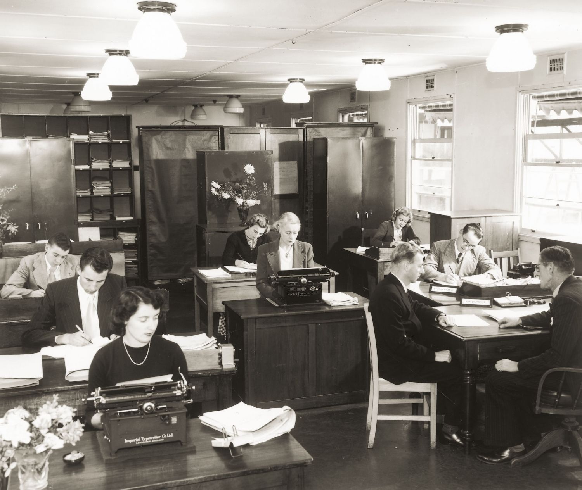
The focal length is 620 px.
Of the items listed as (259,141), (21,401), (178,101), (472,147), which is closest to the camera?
(21,401)

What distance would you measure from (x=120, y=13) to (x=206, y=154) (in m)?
4.00

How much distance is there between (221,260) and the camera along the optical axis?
713cm

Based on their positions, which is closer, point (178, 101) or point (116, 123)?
point (116, 123)

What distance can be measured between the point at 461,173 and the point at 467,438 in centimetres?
438

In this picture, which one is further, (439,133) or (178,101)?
(178,101)

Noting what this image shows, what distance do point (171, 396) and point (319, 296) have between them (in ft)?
8.27

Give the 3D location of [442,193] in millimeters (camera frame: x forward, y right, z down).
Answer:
(8352, 2040, -696)

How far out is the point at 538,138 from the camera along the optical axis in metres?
6.70

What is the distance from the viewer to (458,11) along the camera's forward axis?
14.2 ft

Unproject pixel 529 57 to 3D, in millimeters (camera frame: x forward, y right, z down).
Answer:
(4383, 1677, -1325)

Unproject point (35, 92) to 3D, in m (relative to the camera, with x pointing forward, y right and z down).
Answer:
(10.85, -4.46, -2.66)

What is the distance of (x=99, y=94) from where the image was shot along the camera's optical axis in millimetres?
6688

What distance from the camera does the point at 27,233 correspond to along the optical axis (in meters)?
8.27

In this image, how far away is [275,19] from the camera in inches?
181

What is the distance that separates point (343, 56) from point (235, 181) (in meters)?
2.52

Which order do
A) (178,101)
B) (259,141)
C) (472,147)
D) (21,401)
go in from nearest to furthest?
(21,401) < (472,147) < (259,141) < (178,101)

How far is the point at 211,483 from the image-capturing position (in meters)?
2.36

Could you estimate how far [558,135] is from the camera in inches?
255

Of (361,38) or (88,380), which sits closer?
(88,380)

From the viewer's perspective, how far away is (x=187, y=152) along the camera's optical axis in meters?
9.35

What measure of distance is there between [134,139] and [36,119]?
8.57 ft

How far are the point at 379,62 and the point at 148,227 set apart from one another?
4.27 m
